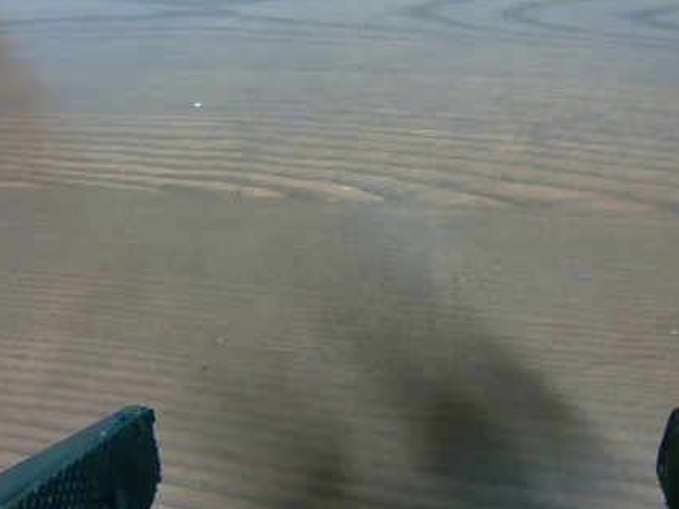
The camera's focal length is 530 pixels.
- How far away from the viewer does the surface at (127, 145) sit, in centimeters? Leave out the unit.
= 37.6
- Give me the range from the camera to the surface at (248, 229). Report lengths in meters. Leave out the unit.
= 0.310
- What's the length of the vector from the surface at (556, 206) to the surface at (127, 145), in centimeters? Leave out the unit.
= 28.6
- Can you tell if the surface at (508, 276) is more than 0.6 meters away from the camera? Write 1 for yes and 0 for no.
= 0
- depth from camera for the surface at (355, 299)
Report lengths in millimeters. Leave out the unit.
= 269
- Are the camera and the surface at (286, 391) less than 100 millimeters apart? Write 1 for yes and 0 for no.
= 0
